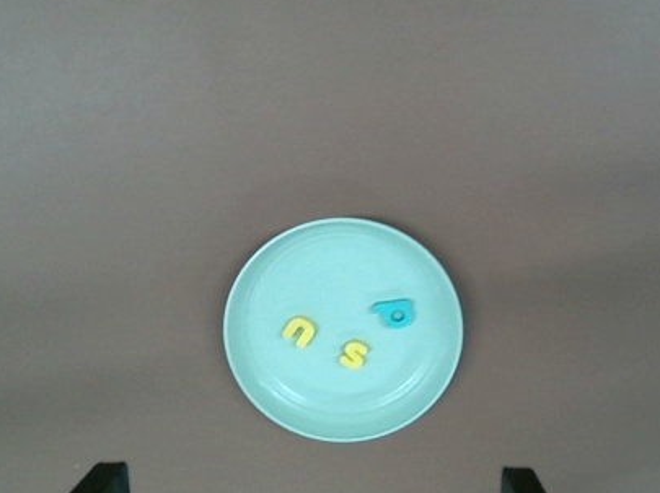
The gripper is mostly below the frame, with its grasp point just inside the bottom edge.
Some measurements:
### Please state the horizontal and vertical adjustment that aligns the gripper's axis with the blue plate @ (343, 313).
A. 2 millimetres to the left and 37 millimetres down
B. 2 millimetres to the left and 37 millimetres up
A

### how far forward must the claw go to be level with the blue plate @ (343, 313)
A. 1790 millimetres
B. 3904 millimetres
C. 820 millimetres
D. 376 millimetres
D

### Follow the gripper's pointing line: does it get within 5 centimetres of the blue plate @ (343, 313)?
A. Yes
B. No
A

